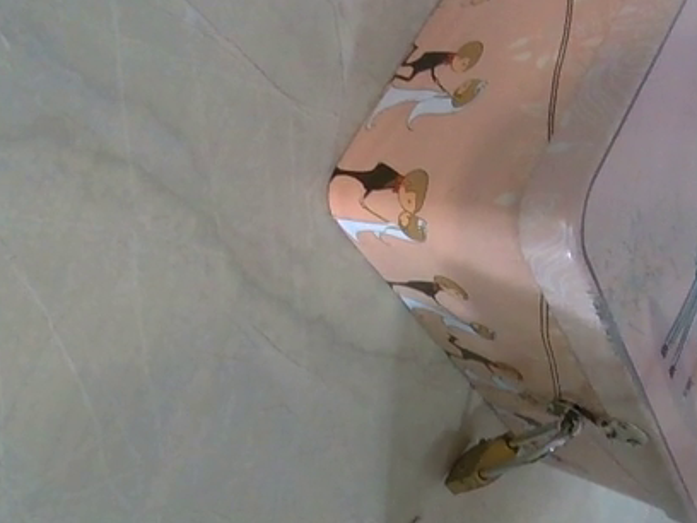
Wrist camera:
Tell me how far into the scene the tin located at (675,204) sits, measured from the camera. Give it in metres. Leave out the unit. 0.211
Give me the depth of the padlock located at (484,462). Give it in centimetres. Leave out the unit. 29.0
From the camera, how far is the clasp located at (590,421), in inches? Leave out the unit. 10.1
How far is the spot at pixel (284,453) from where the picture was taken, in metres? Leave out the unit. 0.228
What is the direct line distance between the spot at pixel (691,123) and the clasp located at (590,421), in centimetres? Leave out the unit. 11.1
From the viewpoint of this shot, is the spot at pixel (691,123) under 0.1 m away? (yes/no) no
